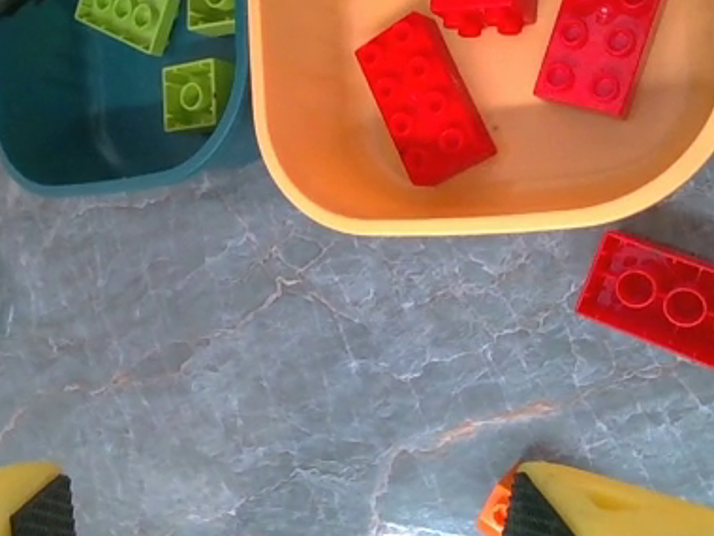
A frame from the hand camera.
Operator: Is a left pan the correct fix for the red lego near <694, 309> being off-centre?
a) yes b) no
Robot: b) no
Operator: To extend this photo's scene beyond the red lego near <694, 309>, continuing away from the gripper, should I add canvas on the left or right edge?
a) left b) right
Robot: b) right
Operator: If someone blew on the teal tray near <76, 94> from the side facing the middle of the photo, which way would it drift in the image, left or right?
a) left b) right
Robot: a) left
